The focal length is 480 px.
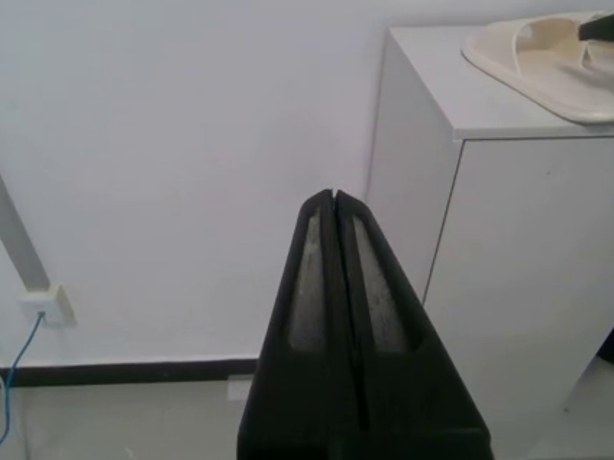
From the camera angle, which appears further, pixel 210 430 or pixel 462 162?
pixel 210 430

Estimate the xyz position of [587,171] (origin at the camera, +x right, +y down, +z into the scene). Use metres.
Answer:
(0.245, -0.051, 0.419)

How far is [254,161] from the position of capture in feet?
2.387

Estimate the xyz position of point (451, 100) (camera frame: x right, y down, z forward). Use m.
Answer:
(0.130, -0.117, 0.431)

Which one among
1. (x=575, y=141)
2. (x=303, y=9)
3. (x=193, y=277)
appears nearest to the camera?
(x=575, y=141)

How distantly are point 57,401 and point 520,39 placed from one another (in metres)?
1.108

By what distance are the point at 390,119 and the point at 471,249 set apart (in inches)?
8.90

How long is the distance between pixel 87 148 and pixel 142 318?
396 millimetres

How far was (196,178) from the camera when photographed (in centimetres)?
73.9

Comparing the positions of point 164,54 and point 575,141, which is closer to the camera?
point 575,141

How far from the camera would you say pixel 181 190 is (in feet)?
2.463

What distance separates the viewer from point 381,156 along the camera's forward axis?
2.200ft

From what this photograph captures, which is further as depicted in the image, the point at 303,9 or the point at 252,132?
the point at 252,132

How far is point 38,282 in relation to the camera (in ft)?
2.766

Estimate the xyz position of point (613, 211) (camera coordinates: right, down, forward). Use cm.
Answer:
(29.2, -1.7, 45.7)

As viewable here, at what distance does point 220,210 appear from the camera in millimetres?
783

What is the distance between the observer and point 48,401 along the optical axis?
1.034 meters

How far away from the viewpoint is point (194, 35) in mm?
599

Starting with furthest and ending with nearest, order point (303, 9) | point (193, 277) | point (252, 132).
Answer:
point (193, 277)
point (252, 132)
point (303, 9)

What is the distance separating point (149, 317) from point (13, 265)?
0.862ft

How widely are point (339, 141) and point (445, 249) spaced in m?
0.311

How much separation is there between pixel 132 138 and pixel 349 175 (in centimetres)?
33.4

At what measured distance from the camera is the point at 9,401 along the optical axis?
3.372 feet
